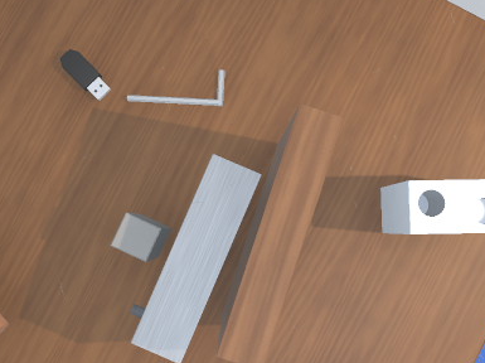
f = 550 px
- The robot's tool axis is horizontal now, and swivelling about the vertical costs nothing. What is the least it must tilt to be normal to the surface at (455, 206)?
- Roughly 90 degrees
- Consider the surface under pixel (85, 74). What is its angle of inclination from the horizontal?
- Roughly 1 degree
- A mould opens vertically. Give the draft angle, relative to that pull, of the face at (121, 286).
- Roughly 90 degrees
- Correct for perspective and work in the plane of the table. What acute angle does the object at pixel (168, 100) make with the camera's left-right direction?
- Roughly 3 degrees
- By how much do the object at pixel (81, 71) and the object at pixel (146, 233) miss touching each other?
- Roughly 88 mm
